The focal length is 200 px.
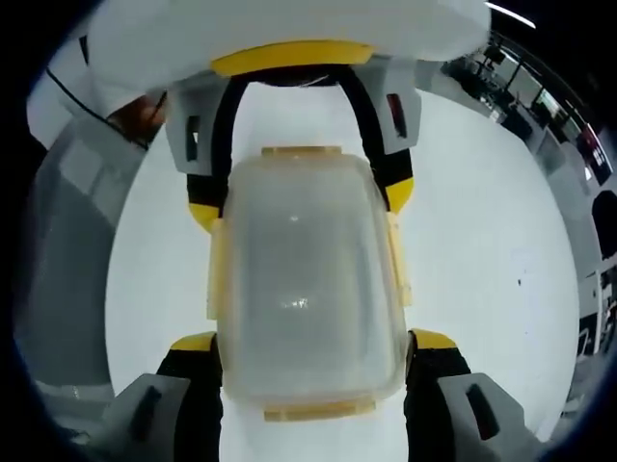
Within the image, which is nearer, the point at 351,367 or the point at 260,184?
the point at 351,367

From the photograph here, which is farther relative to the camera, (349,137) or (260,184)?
(349,137)

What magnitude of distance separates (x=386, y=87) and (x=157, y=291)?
0.25 m

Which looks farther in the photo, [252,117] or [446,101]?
[446,101]

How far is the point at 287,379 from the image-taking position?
0.368ft

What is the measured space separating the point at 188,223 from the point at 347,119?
26.9 centimetres

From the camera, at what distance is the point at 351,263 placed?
0.480 feet

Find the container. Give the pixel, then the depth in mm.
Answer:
(304,284), 140 mm

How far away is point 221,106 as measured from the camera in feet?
0.22

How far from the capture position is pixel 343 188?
16.3 centimetres

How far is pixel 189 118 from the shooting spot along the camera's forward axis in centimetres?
6.7

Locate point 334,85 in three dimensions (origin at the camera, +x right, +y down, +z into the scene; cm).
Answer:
(4.4, -30.7, 32.6)

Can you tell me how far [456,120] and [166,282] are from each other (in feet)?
2.04

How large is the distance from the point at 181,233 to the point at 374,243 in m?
0.20

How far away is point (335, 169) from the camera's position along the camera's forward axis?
0.547 ft

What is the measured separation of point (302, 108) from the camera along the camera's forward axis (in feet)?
0.94

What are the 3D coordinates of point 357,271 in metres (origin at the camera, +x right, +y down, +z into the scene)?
(0.033, 0.025, 0.144)

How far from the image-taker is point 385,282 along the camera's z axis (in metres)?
0.14
